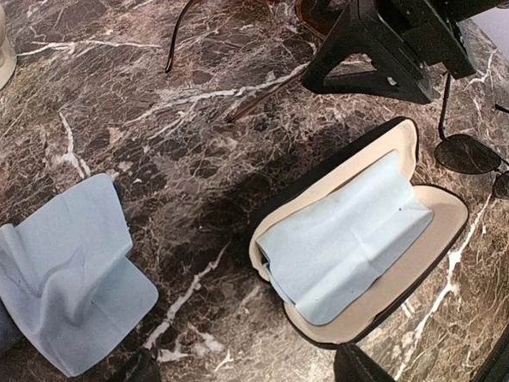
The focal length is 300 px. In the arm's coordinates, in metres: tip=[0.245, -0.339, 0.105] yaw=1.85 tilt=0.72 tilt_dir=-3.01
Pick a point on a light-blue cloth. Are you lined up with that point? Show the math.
Light-blue cloth: at (70, 289)
Spot straight below the gripper: (229, 330)
Error right in the image ~ -0.105 m
Error up in the image ~ 0.023 m
Image right, in the arm's axes = (cos(yaw), sin(yaw)) = (cos(1.85), sin(1.85)) = (-0.276, 0.961)
Image up, in the arm's axes = (-sin(yaw), cos(yaw)) = (-0.961, -0.276)
Move = error right * image right + error up * image up = -0.105 * (-0.276, 0.961) + 0.023 * (-0.961, -0.276) = (0.007, -0.107) m
Target = tip + move = (0.245, -0.339) + (0.007, -0.107) = (0.252, -0.446) m
Length of the move = sqrt(0.007**2 + (-0.107)**2) = 0.107 m
Lined up (within 0.02 m)? 0.107 >= 0.02, so no
